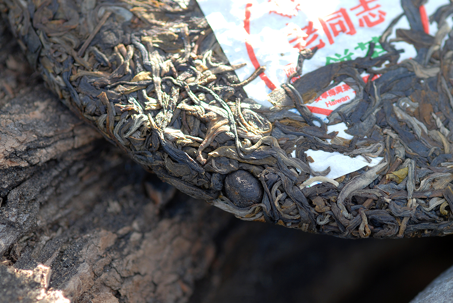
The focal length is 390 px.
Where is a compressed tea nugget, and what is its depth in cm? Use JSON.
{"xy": [243, 188], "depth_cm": 10.6}
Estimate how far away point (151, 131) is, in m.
0.109
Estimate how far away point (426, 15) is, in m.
0.116
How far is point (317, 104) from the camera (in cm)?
11.3
